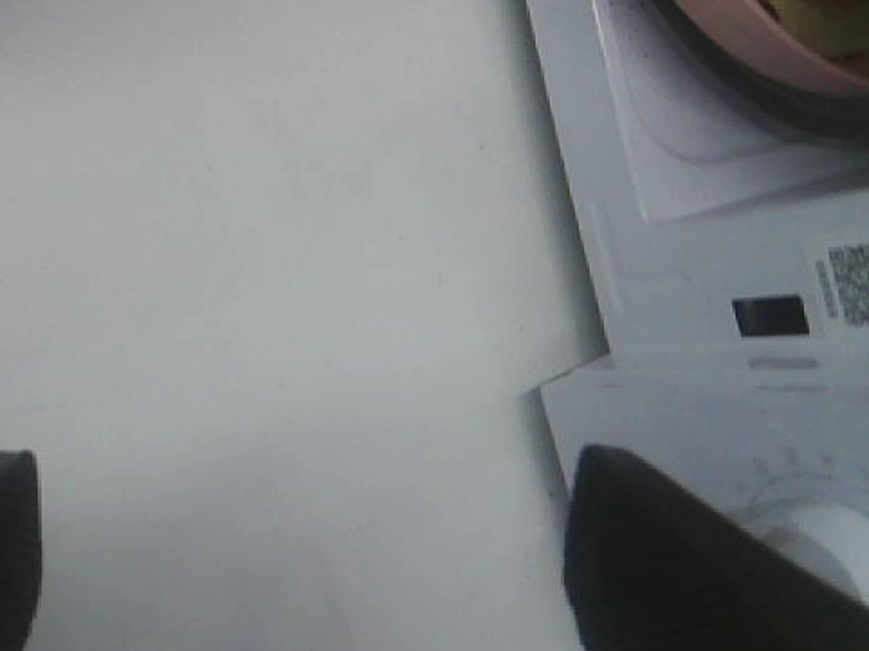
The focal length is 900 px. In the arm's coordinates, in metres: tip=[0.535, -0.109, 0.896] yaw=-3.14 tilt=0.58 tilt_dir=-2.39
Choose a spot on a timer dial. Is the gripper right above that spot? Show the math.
Timer dial: at (821, 549)
Spot straight below the gripper: (63, 399)
Gap right in the image ~ 0.149 m
Gap up in the image ~ -0.029 m
Image right, in the arm's axes = (cos(yaw), sin(yaw)) = (cos(-3.14), sin(-3.14)) = (-1.000, -0.002)
Image up, in the arm's axes = (-sin(yaw), cos(yaw)) = (0.002, -1.000)
Move = gap right * image right + gap up * image up = 0.149 * (-1.000, -0.002) + (-0.029) * (0.002, -1.000) = (-0.149, 0.029) m
New position = tip + move = (0.535, -0.109) + (-0.149, 0.029) = (0.386, -0.080) m
Distance to move = sqrt((-0.149)**2 + 0.029**2) = 0.152 m
Lined up (within 0.02 m)? 0.152 >= 0.02, so no
